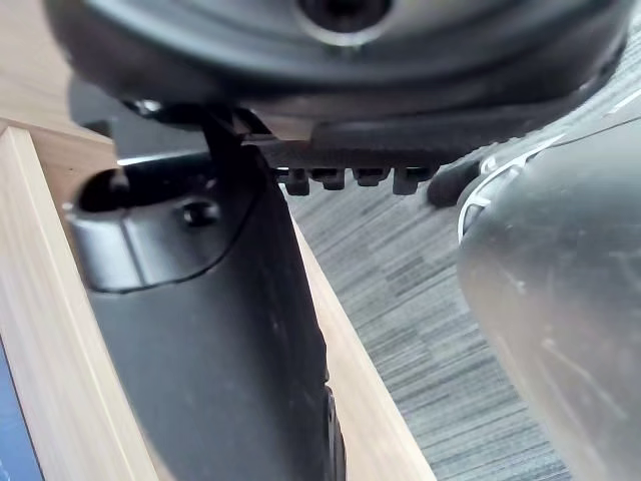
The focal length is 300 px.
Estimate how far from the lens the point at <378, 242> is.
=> ~66.1 centimeters
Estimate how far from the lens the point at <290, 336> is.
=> ~6.1 centimeters
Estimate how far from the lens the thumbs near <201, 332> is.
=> ~4.9 centimeters
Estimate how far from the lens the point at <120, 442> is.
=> ~25.8 centimeters
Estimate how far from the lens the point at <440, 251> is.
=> ~60.9 centimeters
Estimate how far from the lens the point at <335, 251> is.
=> ~70.3 centimeters
